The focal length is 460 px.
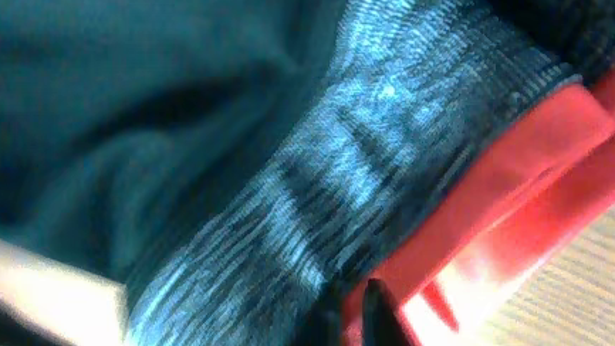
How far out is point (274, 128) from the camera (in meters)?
0.157

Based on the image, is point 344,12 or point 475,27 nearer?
point 475,27

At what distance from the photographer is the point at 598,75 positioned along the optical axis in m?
0.097

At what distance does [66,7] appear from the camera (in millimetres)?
173

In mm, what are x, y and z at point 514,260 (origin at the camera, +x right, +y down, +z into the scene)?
(55, 23, 119)

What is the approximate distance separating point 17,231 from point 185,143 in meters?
0.159

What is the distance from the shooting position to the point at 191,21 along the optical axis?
15.5 cm

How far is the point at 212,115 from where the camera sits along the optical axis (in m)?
0.174

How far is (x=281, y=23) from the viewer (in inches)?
5.58

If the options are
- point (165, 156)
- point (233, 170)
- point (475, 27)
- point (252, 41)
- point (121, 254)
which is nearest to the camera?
point (475, 27)

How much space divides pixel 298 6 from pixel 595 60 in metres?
0.082

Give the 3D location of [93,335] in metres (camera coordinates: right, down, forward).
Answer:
(-0.141, 0.108, 0.326)

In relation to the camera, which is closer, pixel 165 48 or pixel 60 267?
pixel 165 48

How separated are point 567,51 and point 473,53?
0.025 meters

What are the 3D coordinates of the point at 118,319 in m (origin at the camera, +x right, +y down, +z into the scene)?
(-0.113, 0.089, 0.296)

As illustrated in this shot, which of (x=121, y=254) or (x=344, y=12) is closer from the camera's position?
(x=344, y=12)

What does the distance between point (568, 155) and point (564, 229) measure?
1.16 inches

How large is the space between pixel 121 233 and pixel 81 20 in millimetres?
103

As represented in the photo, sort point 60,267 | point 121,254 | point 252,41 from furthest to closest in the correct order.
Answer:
1. point 60,267
2. point 121,254
3. point 252,41

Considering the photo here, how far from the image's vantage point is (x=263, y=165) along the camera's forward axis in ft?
0.523

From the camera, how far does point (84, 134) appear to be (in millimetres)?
212

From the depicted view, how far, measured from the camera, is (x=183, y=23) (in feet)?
0.512

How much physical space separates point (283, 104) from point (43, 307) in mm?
268
